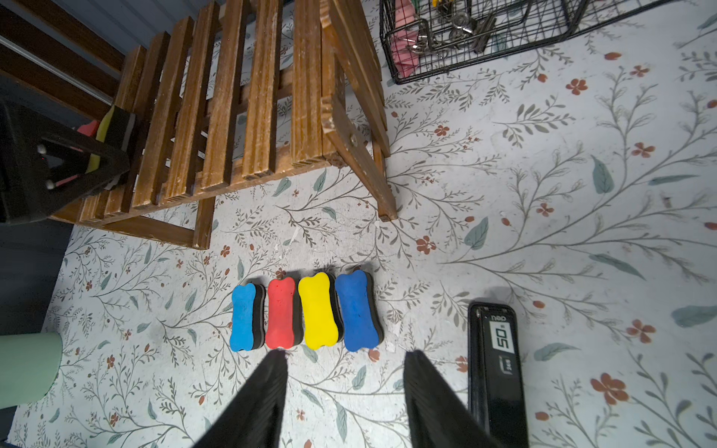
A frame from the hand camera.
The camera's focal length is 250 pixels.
distance from fingertips to the blue eraser @ <362, 333>?
=> About 16 cm.
What is the depth gap between the gripper fingertips and the red eraser @ <285, 332>, along the approach direction only?
=> 13 cm in the pointing direction.
